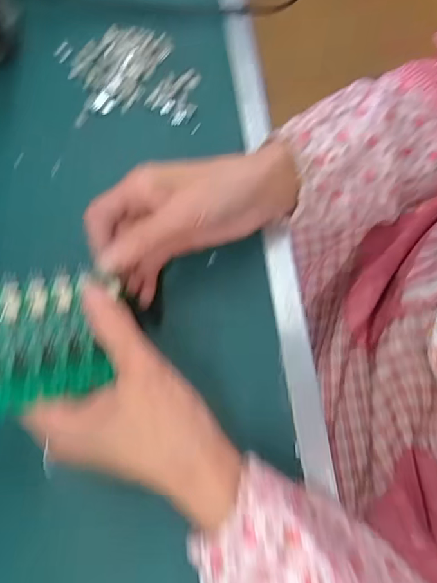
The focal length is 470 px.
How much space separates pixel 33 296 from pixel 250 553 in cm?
16.3

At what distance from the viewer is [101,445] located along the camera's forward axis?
24.4cm

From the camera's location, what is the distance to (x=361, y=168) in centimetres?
31.4

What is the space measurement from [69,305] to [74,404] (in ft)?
0.172

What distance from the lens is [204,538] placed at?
0.243m

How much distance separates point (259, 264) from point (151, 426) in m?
0.149

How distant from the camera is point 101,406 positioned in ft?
0.804

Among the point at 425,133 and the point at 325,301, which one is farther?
the point at 325,301

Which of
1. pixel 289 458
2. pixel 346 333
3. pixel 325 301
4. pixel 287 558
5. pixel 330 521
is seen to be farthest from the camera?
pixel 325 301

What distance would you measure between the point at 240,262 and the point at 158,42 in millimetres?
216

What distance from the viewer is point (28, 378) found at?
242 mm

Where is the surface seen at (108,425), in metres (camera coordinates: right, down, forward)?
(-0.055, 0.065, 0.241)

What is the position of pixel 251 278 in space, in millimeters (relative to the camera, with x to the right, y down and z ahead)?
(23, -11, 347)

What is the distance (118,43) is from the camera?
15.21 inches

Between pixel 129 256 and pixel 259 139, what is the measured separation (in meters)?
0.160

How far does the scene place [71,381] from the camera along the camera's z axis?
25.0 cm

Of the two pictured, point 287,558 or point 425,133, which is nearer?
point 287,558

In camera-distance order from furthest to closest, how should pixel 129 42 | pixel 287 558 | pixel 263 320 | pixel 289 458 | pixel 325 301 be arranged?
pixel 325 301, pixel 129 42, pixel 263 320, pixel 289 458, pixel 287 558

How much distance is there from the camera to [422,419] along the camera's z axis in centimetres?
43.2

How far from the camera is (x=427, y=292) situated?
40.8 cm

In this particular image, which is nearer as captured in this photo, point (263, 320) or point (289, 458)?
point (289, 458)

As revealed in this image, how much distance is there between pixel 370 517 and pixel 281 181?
32.3 centimetres

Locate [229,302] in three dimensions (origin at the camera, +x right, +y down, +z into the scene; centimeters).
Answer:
(0.7, 0.6, 34.7)
